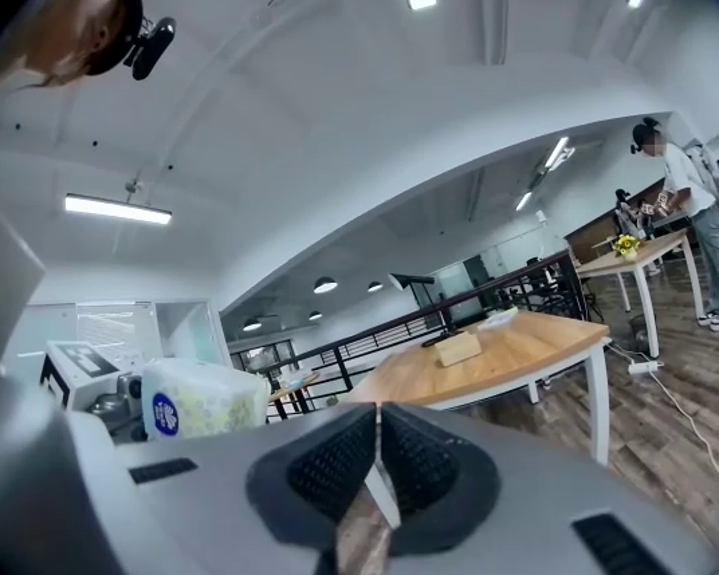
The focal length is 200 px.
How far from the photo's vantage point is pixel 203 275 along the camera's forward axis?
125.41 inches

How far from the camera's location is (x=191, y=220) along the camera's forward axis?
2854 millimetres

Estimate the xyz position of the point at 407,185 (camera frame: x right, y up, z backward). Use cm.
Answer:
(46.5, 103.1, -190.7)

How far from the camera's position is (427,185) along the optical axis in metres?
1.900

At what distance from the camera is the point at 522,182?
4601 millimetres

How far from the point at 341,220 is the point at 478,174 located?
4015 millimetres

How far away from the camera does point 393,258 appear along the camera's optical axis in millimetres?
7172

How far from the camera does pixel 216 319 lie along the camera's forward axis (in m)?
3.051

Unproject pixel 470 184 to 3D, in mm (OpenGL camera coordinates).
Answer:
(2817, 2736, -4581)

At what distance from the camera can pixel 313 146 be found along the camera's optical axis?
2.449m

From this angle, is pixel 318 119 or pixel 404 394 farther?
pixel 318 119

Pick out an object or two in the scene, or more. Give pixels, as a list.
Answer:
- person (712, 249)

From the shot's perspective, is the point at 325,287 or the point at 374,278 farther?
the point at 374,278

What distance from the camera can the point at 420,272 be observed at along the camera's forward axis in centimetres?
695.7

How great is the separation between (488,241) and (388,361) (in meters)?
6.769

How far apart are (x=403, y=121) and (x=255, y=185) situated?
2323 mm

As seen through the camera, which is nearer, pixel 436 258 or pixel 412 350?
pixel 412 350

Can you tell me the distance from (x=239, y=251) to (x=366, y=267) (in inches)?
186.48
